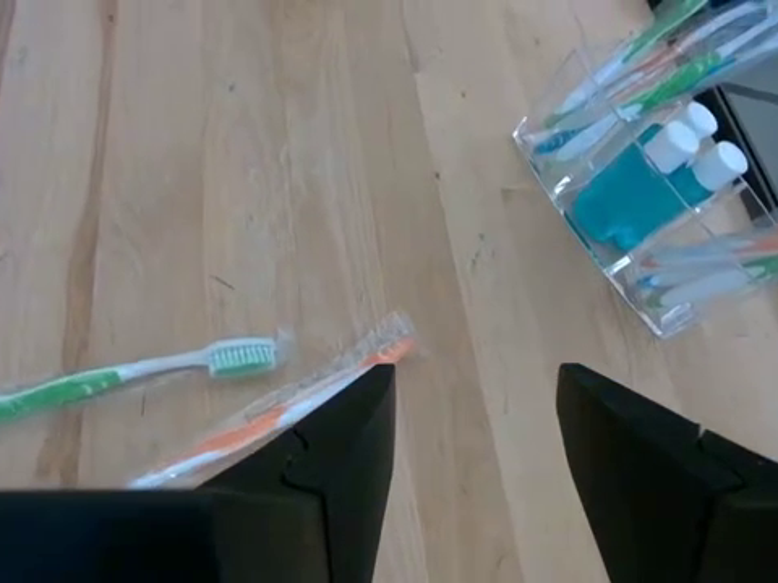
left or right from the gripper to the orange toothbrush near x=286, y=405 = Left
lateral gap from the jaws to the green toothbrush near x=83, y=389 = 15.1 cm left
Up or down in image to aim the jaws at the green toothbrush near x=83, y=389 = Down
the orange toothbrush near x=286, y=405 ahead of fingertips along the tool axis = 11.3 cm
